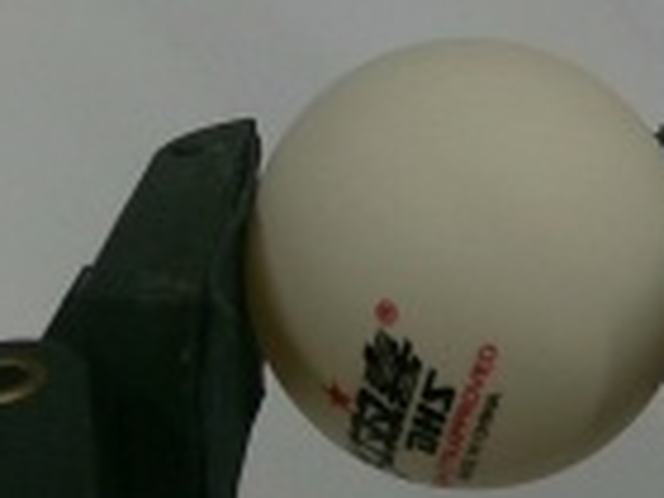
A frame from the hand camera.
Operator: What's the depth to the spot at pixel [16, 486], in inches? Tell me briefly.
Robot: It's roughly 2.4in from the lens.
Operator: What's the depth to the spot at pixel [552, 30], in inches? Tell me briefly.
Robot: It's roughly 10.1in from the lens.
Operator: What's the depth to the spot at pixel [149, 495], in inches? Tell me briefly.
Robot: It's roughly 2.9in from the lens.
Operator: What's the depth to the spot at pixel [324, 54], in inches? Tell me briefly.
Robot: It's roughly 9.7in from the lens.
